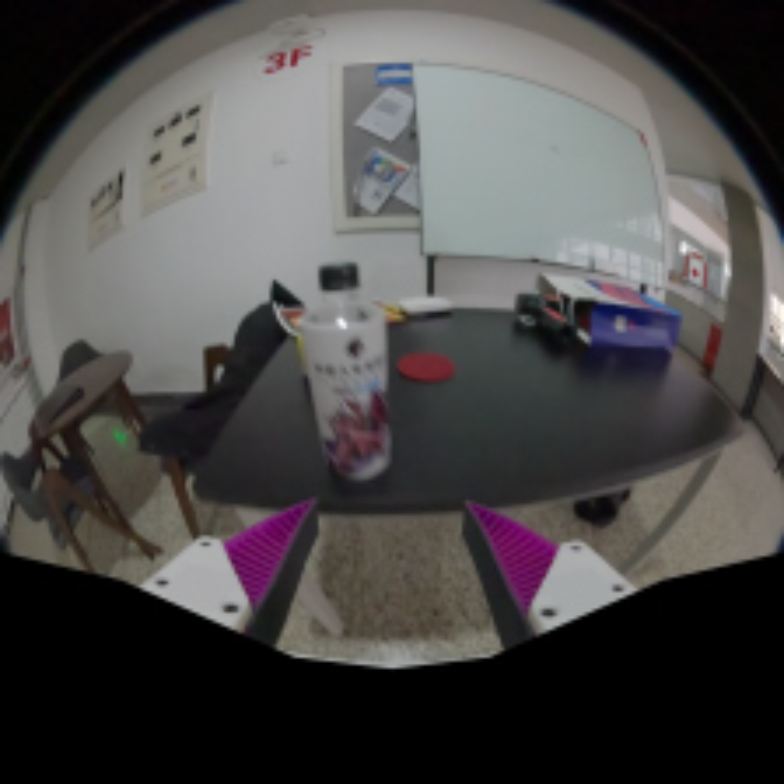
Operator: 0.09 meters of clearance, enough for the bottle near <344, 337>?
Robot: Yes
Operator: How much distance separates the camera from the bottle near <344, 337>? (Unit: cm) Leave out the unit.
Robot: 21.2
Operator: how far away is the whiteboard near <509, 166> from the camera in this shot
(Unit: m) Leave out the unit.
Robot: 0.816
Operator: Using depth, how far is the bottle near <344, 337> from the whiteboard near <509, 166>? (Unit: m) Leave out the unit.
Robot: 1.082
